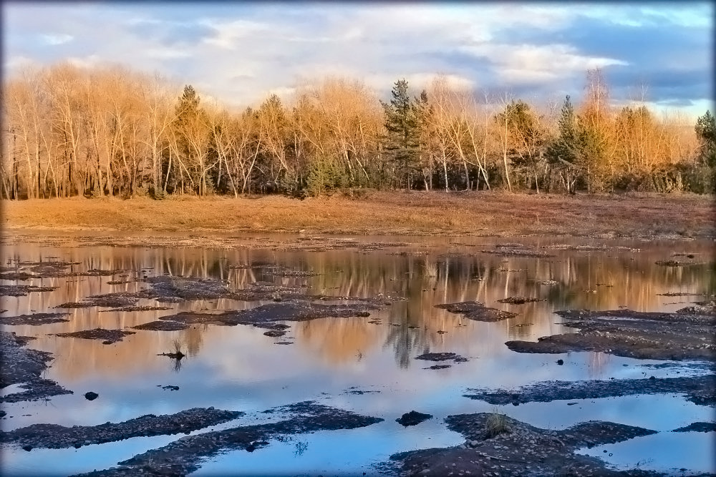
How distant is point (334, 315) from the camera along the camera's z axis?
24031 mm

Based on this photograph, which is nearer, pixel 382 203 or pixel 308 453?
pixel 308 453

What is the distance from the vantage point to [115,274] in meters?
34.0

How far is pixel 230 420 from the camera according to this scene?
44.6 ft

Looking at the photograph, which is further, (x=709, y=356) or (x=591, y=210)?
(x=591, y=210)

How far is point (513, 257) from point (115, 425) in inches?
1255

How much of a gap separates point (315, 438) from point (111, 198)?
2733 inches

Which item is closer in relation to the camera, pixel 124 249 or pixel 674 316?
pixel 674 316

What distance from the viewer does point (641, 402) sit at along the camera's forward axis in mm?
14617

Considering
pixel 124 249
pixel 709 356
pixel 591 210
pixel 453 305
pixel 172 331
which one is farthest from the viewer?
pixel 591 210

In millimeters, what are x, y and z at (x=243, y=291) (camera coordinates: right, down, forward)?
(-4421, 2051, 28812)

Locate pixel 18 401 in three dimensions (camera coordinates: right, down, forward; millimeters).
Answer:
(-6612, 3184, 14516)

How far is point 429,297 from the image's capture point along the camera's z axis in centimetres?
2772

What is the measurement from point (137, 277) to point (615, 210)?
44415 millimetres

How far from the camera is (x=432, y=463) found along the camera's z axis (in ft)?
37.0

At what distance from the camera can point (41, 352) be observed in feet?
60.7

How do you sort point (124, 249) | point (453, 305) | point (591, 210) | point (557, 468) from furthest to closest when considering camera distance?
point (591, 210) > point (124, 249) > point (453, 305) > point (557, 468)

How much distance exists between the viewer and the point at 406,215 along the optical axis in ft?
210

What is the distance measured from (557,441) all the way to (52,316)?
672 inches

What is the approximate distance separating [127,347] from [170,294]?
356 inches

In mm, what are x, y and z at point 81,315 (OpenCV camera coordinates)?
(-8843, 2454, 23844)

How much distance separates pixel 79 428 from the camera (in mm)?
12898

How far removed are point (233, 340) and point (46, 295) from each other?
10.9m
